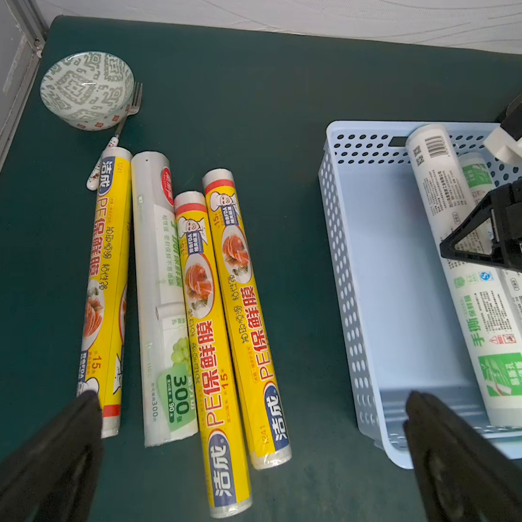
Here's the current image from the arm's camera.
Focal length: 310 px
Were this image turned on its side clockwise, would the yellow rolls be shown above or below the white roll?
above
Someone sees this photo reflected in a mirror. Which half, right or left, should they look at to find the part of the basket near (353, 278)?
left
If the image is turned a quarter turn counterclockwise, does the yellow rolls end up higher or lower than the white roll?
lower
